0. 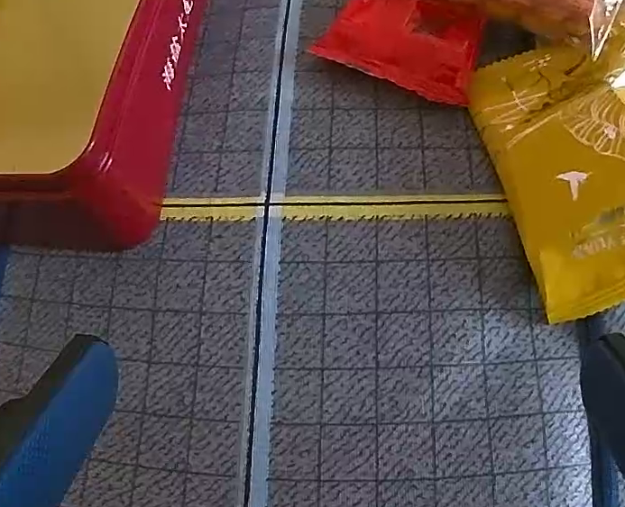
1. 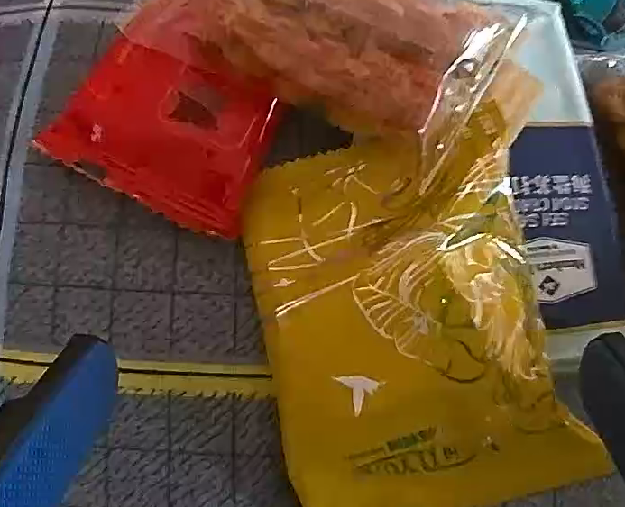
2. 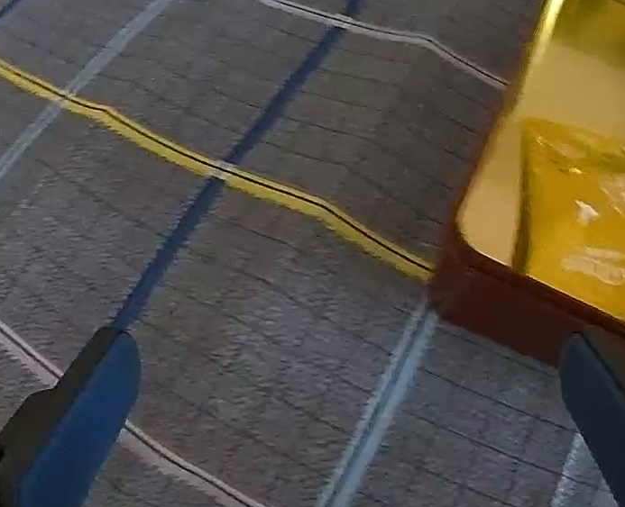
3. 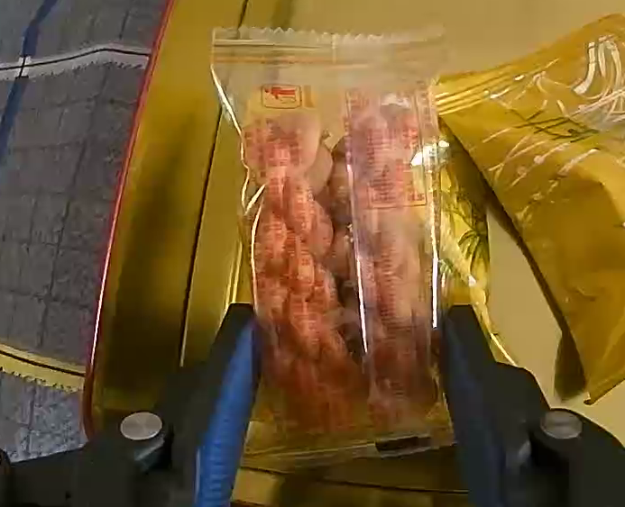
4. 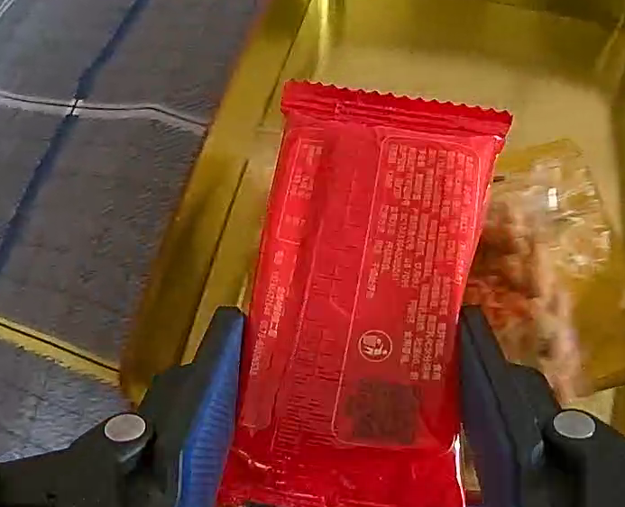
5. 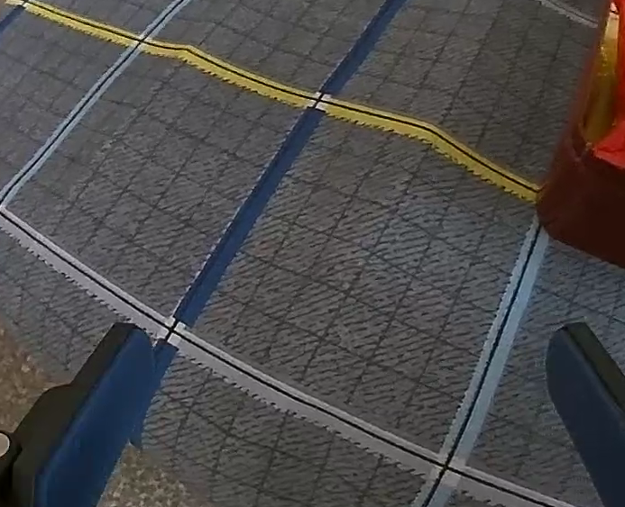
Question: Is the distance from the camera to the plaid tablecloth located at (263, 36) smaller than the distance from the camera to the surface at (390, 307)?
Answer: no

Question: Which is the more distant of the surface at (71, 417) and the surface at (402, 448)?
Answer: the surface at (402, 448)

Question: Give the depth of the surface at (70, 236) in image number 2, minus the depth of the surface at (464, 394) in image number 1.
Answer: 11.1 cm

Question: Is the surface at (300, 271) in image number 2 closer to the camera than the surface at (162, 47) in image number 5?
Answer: yes

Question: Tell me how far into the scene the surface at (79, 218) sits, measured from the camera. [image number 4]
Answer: 21.8 cm

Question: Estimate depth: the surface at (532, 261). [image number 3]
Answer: 14.5 cm

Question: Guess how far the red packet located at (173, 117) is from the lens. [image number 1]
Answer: 14.0 cm

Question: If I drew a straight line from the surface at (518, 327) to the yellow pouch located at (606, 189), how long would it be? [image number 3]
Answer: 4.6 cm

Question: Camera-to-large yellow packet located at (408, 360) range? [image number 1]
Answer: 11.5 cm

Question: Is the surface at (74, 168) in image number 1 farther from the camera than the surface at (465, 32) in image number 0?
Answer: no

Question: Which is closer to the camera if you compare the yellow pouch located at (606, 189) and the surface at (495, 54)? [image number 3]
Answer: the yellow pouch located at (606, 189)

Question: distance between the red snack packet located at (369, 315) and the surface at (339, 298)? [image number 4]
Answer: 0.8 cm

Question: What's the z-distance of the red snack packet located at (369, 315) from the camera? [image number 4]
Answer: 11.6 cm

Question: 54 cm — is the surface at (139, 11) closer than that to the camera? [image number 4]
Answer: yes

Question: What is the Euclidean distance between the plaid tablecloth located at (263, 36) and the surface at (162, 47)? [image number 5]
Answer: 5.0 cm

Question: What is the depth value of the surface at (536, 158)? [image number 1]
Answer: 14.4 cm

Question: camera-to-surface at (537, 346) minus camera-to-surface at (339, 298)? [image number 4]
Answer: 2.4 cm

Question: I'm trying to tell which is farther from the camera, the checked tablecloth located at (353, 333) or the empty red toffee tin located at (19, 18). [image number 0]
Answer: the empty red toffee tin

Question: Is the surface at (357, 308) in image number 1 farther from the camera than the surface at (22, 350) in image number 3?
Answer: no

